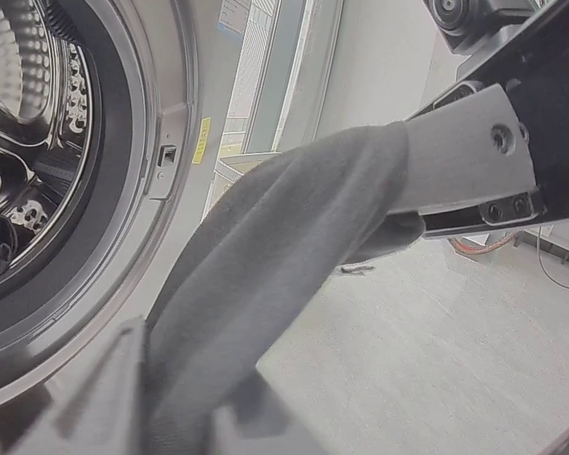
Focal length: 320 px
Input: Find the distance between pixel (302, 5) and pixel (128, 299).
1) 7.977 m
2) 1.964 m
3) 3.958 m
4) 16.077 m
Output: 2)
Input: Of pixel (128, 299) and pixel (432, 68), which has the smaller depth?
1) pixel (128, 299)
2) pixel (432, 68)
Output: 1)
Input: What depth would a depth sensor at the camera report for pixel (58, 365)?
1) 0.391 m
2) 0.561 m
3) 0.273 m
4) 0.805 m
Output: 3)
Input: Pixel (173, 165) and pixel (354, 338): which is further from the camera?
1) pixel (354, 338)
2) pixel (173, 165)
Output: 1)
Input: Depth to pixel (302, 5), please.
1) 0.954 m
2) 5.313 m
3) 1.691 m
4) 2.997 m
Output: 3)
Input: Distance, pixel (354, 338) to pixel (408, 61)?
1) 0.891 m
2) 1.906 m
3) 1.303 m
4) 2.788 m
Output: 2)
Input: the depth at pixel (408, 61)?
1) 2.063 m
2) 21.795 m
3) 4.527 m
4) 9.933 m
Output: 1)
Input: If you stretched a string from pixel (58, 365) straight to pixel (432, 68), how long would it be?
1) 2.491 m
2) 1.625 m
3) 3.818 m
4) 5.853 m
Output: 1)
